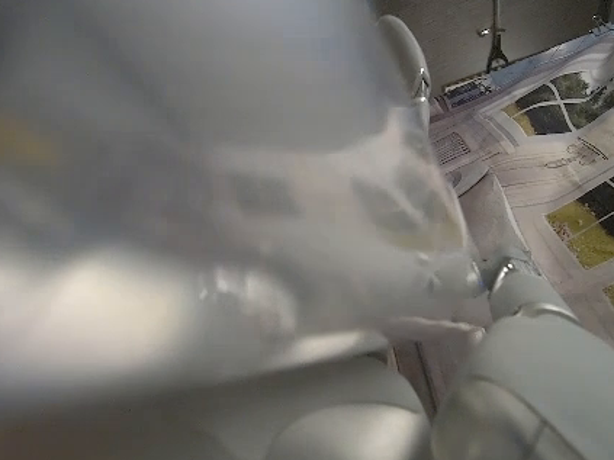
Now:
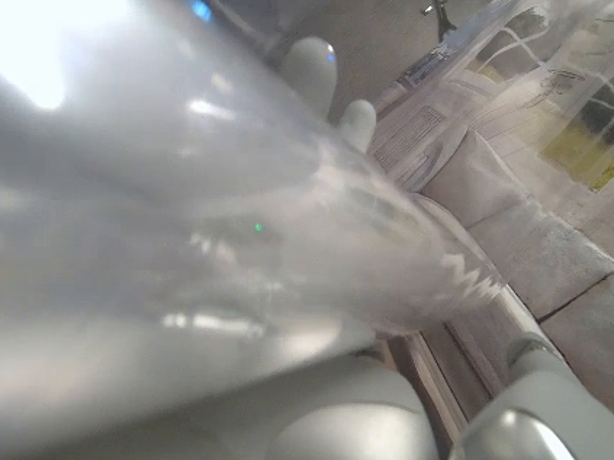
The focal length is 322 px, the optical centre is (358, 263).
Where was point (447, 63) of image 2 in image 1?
[487, 97]
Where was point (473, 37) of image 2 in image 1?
[519, 80]
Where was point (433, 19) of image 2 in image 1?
[487, 44]
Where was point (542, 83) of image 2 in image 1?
[568, 148]
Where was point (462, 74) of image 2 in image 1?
[497, 114]
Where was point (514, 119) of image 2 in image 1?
[533, 175]
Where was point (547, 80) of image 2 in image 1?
[574, 147]
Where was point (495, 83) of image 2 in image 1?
[526, 134]
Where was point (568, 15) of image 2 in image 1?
[610, 91]
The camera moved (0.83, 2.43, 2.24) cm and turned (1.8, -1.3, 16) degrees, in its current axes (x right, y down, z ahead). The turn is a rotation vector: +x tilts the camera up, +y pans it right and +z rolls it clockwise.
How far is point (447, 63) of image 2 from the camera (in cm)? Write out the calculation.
Match in image 1: (487, 97)
Lens distortion: small, but non-square pixels can throw off triangulation
Estimated depth ~ 91.0 cm
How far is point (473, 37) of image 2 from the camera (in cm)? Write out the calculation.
Match in image 1: (519, 80)
Lens distortion: small, but non-square pixels can throw off triangulation
Estimated depth ~ 89.7 cm
